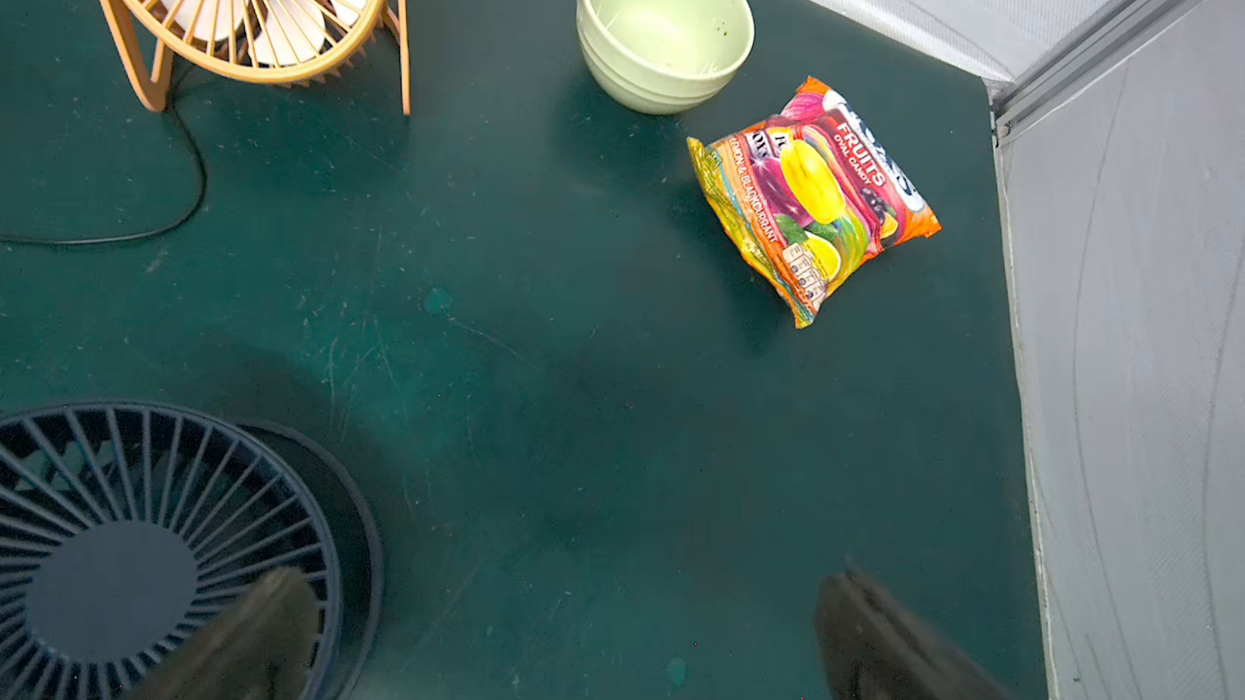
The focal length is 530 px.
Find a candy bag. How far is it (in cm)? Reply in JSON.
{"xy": [816, 201], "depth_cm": 33.5}
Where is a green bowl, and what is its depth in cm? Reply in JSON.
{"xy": [662, 9], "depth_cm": 39.3}
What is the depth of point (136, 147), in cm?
30.1
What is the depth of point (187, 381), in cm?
26.0
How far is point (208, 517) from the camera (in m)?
0.18
